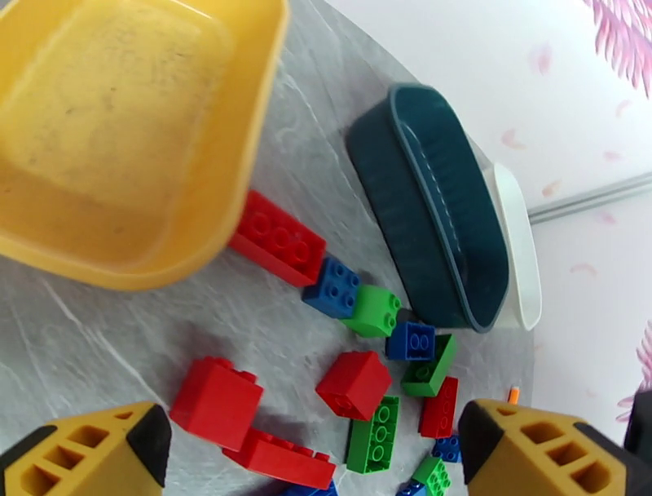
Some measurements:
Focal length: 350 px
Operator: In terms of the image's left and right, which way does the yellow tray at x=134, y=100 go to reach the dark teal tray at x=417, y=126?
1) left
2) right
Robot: 2
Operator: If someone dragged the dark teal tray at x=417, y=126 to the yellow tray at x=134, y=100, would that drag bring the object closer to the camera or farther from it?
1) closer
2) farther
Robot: 1
